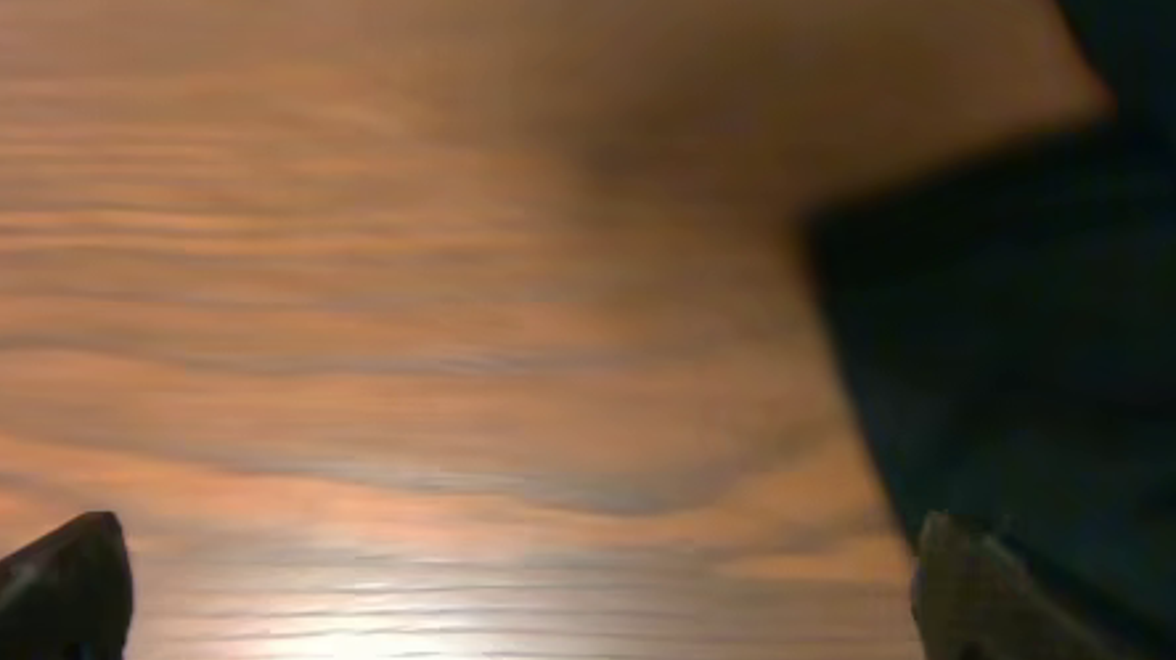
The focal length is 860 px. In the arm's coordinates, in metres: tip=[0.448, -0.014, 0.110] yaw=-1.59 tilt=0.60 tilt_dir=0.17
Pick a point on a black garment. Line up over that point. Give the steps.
Black garment: at (1097, 300)
Spot straight below the gripper: (578, 484)
Gap right in the image ≈ 0.122 m
Gap up in the image ≈ 0.044 m
Image right, in the arm's axes = (cos(yaw), sin(yaw)) = (cos(-1.59), sin(-1.59)) = (-0.019, -1.000)
Image up, in the arm's axes = (-sin(yaw), cos(yaw)) = (1.000, -0.019)
Move = gap right × image right + gap up × image up = 0.122 × (-0.019, -1.000) + 0.044 × (1.000, -0.019) = (0.042, -0.123) m
New position = tip + move = (0.448, -0.014) + (0.042, -0.123) = (0.490, -0.137) m
Distance to move = √(0.042² + (-0.123)²) = 0.130 m
Lined up before the move (within 0.02 m)? 0.130 ≥ 0.02, so no
